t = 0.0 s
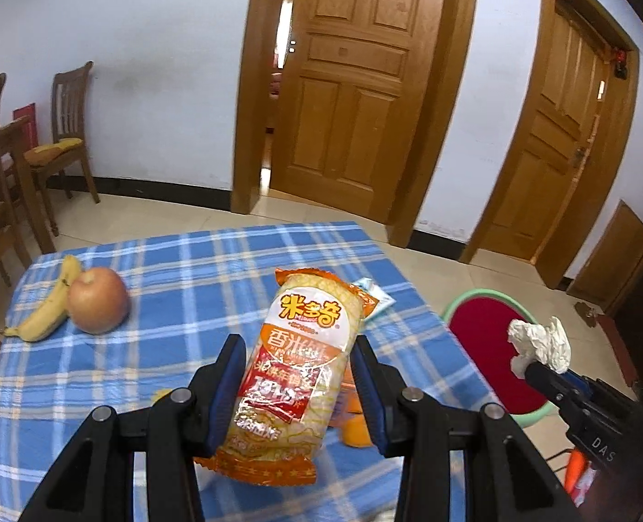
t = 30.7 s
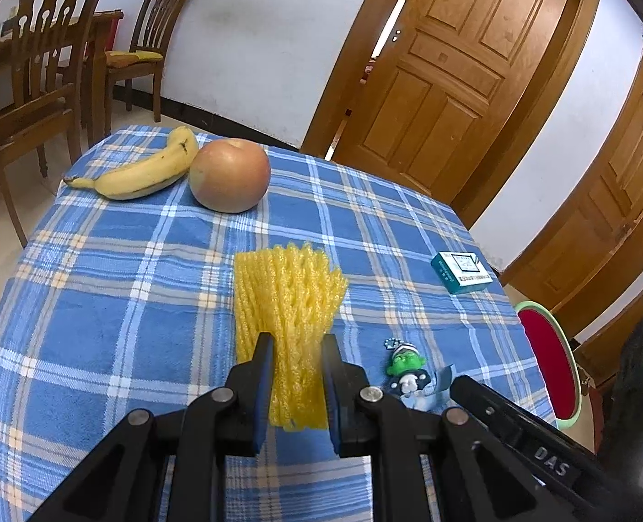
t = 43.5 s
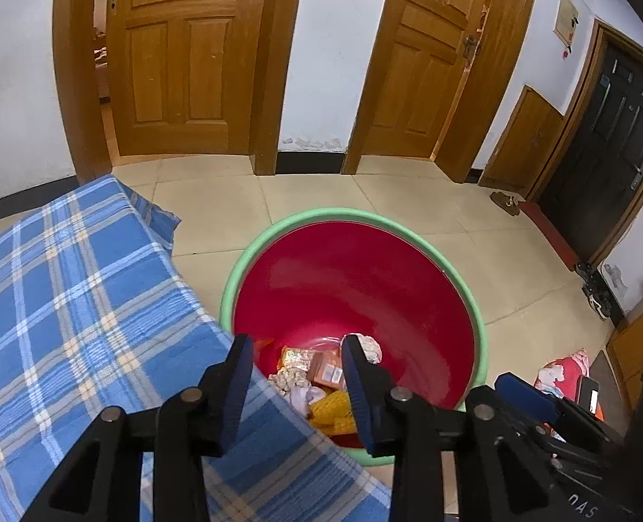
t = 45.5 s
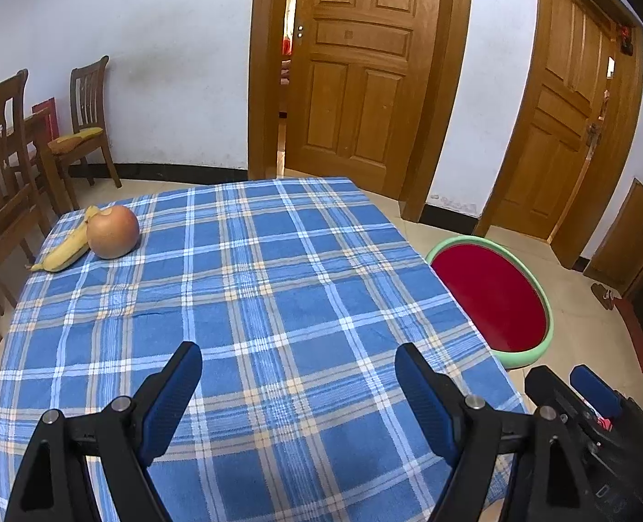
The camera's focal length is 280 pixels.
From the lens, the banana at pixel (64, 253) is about 25.1 centimeters away.
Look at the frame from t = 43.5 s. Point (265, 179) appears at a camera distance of 127.9 centimeters.
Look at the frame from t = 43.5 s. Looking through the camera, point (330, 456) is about 13.4 centimeters away.
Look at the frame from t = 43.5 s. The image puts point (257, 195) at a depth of 118.3 centimeters.
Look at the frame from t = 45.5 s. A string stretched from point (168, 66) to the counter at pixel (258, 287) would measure 152.0 centimeters.
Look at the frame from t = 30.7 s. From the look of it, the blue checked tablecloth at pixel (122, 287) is 15.1 centimeters from the camera.
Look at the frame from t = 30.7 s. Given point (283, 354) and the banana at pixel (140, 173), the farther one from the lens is the banana at pixel (140, 173).
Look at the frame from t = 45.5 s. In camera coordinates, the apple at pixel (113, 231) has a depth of 26.4 centimeters.
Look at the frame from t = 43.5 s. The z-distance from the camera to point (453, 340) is 26.6 centimeters.
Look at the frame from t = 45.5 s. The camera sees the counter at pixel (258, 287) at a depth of 29.2 centimeters.
